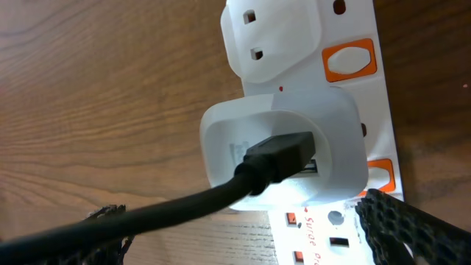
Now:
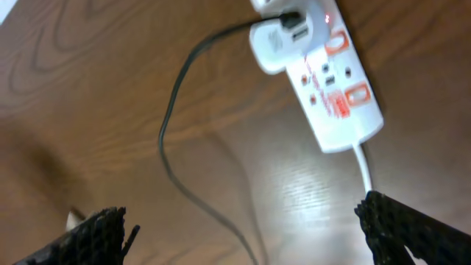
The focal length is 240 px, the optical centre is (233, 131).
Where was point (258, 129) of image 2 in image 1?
[209, 240]
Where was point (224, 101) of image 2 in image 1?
[170, 180]
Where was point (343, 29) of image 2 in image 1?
[391, 161]
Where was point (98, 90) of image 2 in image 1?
[29, 100]
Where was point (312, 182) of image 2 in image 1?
out of view
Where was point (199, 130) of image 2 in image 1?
[133, 203]
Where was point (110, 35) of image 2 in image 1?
[48, 33]
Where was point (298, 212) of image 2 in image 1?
out of view
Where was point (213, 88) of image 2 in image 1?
[158, 156]
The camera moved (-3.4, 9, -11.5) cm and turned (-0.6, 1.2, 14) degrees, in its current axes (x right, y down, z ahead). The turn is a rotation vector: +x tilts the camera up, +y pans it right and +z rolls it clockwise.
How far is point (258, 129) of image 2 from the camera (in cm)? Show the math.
In image 1: (209, 240)
Lens distortion: small
With the camera's turn undone = (209, 240) rotated by (0.6, -1.2, -14) degrees = (231, 240)
Parallax in y = 240 - 129 = 111 px
Pixels from centre = 240 - 131 = 109 px
Depth = (focal length × move down - pixels from centre × move ahead) / parallax = (240 × 9 - 109 × (-11.5)) / 111 = (2160 - (-1253.5)) / 111 = 3413.5 / 111 = 30.8 cm
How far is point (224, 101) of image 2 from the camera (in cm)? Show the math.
In image 1: (170, 180)
Lens distortion: small
With the camera's turn undone = (170, 180) rotated by (0.6, -1.2, -14) degrees = (178, 192)
Parallax in y = 192 - 101 = 91 px
Pixels from centre = 192 - 131 = 61 px
Depth = (focal length × move down - pixels from centre × move ahead) / parallax = (240 × 9 - 61 × (-11.5)) / 91 = (2160 - (-701.5)) / 91 = 2861.5 / 91 = 31.4 cm
